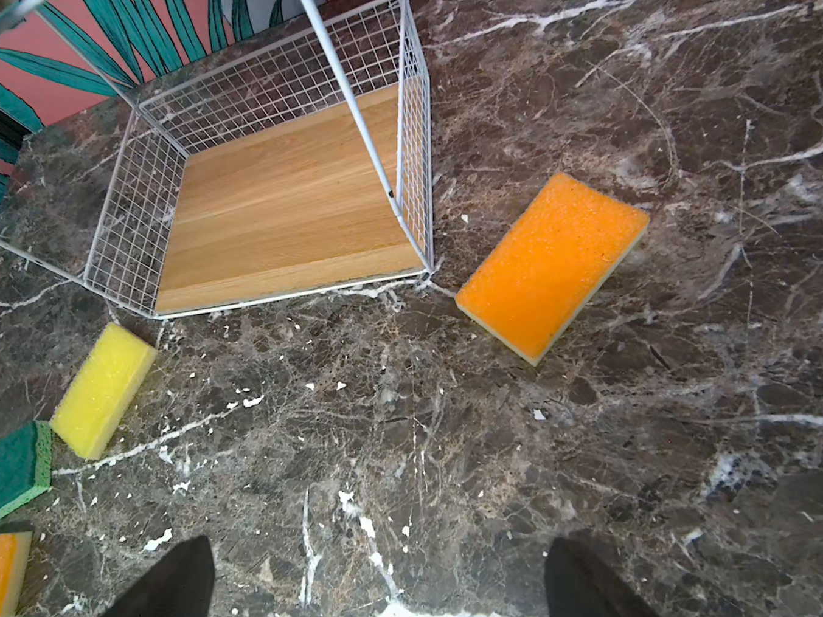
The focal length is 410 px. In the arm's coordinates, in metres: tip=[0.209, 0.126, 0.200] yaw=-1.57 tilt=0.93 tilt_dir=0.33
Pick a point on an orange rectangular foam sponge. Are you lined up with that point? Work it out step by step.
Orange rectangular foam sponge: at (576, 231)
Spot straight below the gripper: (491, 528)
Gap right in the picture ~ 0.080 m
Gap up in the picture ~ 0.174 m
Picture right, in the arm's axes = (cos(yaw), sin(yaw)) = (cos(-1.57), sin(-1.57)) = (0.001, -1.000)
Picture up, in the arm's axes = (-sin(yaw), cos(yaw)) = (1.000, 0.001)
Move = gap right * picture right + gap up * picture up = 0.080 * (0.001, -1.000) + 0.174 * (1.000, 0.001) = (0.174, -0.080) m
Target = tip + move = (0.209, 0.126) + (0.174, -0.080) = (0.383, 0.046) m
Length of the move = sqrt(0.174**2 + (-0.080)**2) = 0.192 m
Lined up (within 0.02 m)? 0.192 >= 0.02, so no
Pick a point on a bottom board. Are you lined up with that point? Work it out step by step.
Bottom board: at (284, 220)
Spot straight below the gripper: (491, 528)
Gap right in the picture ~ -0.163 m
Gap up in the picture ~ 0.252 m
Picture right, in the arm's axes = (cos(yaw), sin(yaw)) = (cos(-1.57), sin(-1.57)) = (0.001, -1.000)
Picture up, in the arm's axes = (-sin(yaw), cos(yaw)) = (1.000, 0.001)
Move = gap right * picture right + gap up * picture up = -0.163 * (0.001, -1.000) + 0.252 * (1.000, 0.001) = (0.252, 0.163) m
Target = tip + move = (0.209, 0.126) + (0.252, 0.163) = (0.461, 0.289) m
Length of the move = sqrt(0.252**2 + 0.163**2) = 0.300 m
Lined up (within 0.02 m)? 0.300 >= 0.02, so no
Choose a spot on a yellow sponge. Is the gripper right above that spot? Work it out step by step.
Yellow sponge: at (106, 383)
Spot straight below the gripper: (491, 528)
Gap right in the picture ~ -0.357 m
Gap up in the picture ~ 0.122 m
Picture right, in the arm's axes = (cos(yaw), sin(yaw)) = (cos(-1.57), sin(-1.57)) = (0.001, -1.000)
Picture up, in the arm's axes = (-sin(yaw), cos(yaw)) = (1.000, 0.001)
Move = gap right * picture right + gap up * picture up = -0.357 * (0.001, -1.000) + 0.122 * (1.000, 0.001) = (0.122, 0.357) m
Target = tip + move = (0.209, 0.126) + (0.122, 0.357) = (0.331, 0.483) m
Length of the move = sqrt(0.122**2 + 0.357**2) = 0.377 m
Lined up (within 0.02 m)? 0.377 >= 0.02, so no
